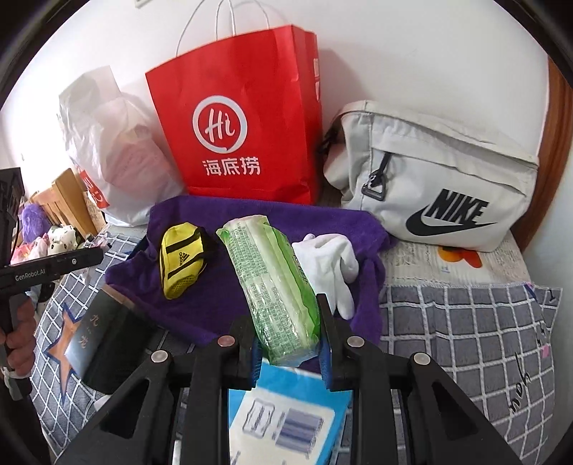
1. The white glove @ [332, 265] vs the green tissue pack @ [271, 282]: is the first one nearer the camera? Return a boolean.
False
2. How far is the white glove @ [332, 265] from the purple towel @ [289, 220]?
120 mm
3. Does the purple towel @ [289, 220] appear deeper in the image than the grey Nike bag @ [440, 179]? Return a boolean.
True
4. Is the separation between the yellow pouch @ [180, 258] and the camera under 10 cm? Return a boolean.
False
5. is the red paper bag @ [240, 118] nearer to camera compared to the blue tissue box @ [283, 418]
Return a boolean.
False
